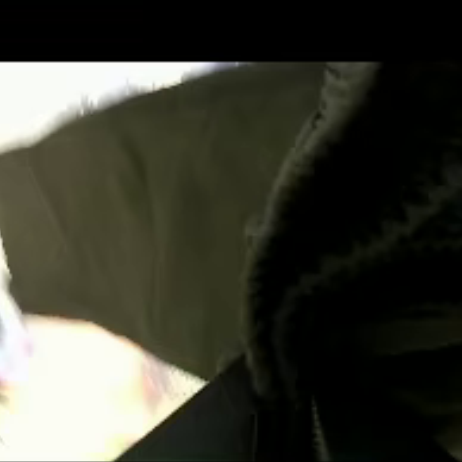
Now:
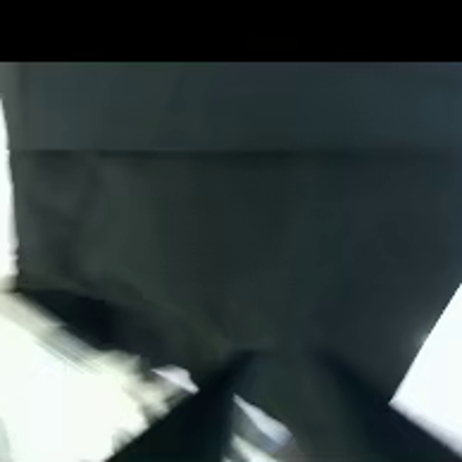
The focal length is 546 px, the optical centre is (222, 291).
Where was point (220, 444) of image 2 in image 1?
on the gripper
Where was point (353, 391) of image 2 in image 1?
on the gripper
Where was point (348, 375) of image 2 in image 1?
on the gripper
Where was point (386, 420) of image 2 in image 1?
on the gripper
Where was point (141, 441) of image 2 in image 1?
on the gripper
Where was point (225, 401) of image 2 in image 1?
on the gripper
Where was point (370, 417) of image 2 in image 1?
on the gripper
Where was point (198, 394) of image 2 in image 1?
on the gripper
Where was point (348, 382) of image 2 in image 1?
on the gripper
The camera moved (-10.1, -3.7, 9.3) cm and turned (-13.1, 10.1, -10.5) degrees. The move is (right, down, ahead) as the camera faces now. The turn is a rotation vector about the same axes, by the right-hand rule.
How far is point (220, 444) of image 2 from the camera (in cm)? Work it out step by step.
Match in image 1: it moves with the camera, so can't triangulate
Depth by eye ≈ 10.9 cm
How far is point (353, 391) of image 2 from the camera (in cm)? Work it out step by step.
Match in image 1: it moves with the camera, so can't triangulate
Depth by eye ≈ 13.1 cm
